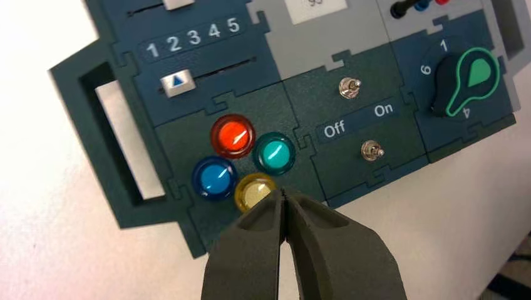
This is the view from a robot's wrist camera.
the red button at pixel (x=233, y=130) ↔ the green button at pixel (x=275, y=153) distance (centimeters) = 3.4
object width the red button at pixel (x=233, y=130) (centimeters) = 3.1
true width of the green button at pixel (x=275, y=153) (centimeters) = 2.1
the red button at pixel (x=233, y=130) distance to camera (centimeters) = 19.1
